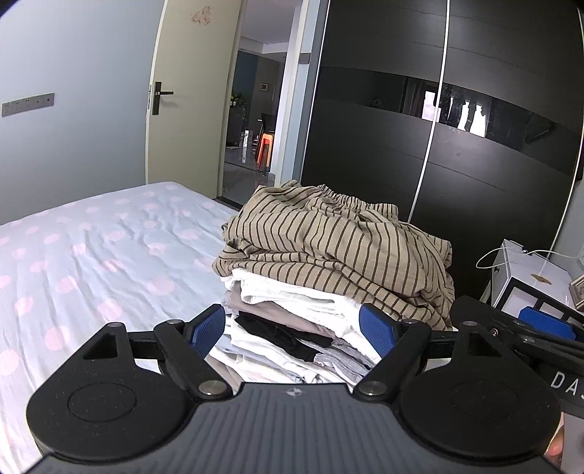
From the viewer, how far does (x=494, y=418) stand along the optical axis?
0.039m

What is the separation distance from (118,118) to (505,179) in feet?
8.398

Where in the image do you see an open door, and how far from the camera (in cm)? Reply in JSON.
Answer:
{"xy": [183, 91], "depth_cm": 182.0}

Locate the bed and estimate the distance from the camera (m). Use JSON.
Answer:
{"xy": [91, 255], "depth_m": 0.729}

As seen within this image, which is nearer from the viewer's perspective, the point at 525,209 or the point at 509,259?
the point at 509,259

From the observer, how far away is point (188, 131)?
78.54 inches

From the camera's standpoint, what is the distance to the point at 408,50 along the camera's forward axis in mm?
1328

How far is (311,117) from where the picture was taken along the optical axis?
6.333 ft

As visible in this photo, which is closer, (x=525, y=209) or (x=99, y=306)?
(x=99, y=306)

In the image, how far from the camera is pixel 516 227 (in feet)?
3.980

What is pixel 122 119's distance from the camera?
156.7 centimetres

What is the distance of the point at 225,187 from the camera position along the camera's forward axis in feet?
8.899

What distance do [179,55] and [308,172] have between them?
4.723 ft

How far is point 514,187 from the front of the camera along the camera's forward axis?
1.169 meters

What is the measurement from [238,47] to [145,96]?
37.87 inches

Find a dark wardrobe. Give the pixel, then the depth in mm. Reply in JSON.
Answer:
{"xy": [456, 128], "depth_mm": 1314}

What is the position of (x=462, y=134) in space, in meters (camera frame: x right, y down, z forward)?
(0.989, -0.637, 1.300)

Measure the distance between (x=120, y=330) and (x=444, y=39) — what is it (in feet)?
6.342

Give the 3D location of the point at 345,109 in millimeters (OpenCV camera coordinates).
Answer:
(359, -937, 1744)

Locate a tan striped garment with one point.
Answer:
[329, 248]

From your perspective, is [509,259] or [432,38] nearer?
[509,259]
